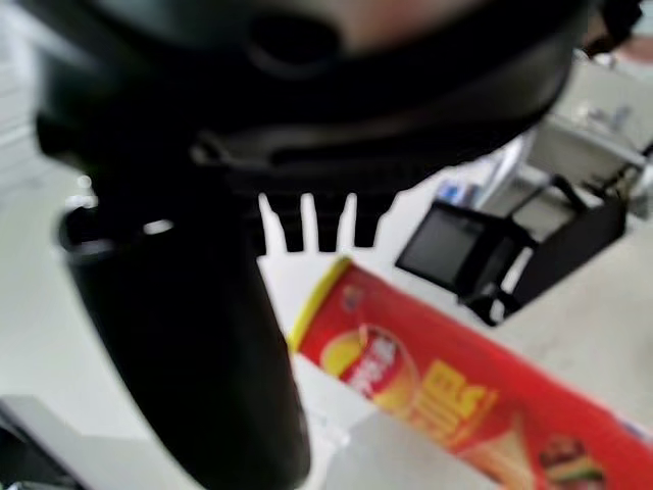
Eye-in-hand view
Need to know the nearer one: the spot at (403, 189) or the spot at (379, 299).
spot at (403, 189)
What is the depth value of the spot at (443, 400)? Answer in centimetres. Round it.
14
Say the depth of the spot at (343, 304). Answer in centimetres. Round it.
15
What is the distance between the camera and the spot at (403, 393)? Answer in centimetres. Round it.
14
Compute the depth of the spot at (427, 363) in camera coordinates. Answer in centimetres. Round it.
14
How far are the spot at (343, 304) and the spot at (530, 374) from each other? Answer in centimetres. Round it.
9
